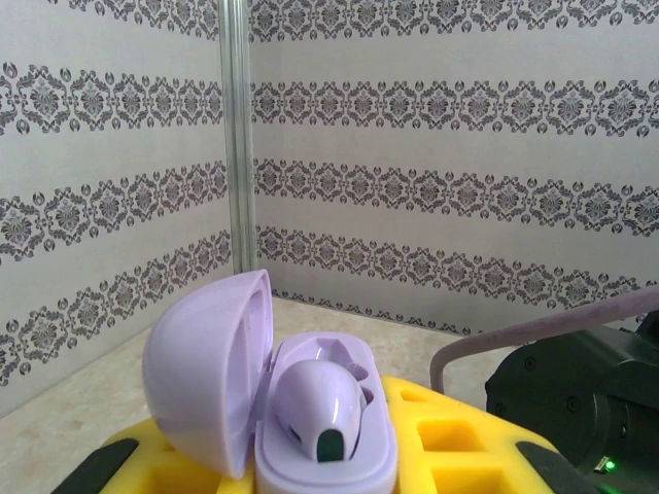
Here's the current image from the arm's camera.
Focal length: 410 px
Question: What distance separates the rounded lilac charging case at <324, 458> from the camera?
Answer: about 6.1 cm

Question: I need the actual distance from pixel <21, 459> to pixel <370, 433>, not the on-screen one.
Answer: about 48.2 cm

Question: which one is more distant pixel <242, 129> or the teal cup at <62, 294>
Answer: I'd need a view that shows the teal cup, and this one doesn't.

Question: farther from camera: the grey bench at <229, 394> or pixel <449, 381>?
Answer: No grey bench in view, so I can't say.

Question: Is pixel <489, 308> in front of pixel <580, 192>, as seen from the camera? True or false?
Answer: false

